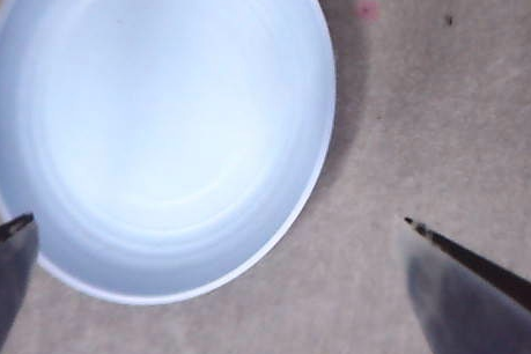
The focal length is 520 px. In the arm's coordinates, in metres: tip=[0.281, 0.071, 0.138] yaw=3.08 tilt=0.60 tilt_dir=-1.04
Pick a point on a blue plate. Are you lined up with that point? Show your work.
Blue plate: at (155, 97)
Where the gripper would land if it went straight down: (318, 211)
Gap right in the image ~ -0.087 m
Gap up in the image ~ 0.059 m
Image right, in the arm's axes = (cos(yaw), sin(yaw)) = (cos(3.08), sin(3.08)) = (-0.998, 0.062)
Image up, in the arm's axes = (-sin(yaw), cos(yaw)) = (-0.062, -0.998)
Move = gap right * image right + gap up * image up = -0.087 * (-0.998, 0.062) + 0.059 * (-0.062, -0.998) = (0.083, -0.064) m
Target = tip + move = (0.281, 0.071) + (0.083, -0.064) = (0.364, 0.007) m
Distance to move = sqrt(0.083**2 + (-0.064)**2) = 0.105 m
Lined up (within 0.02 m)? 0.105 >= 0.02, so no
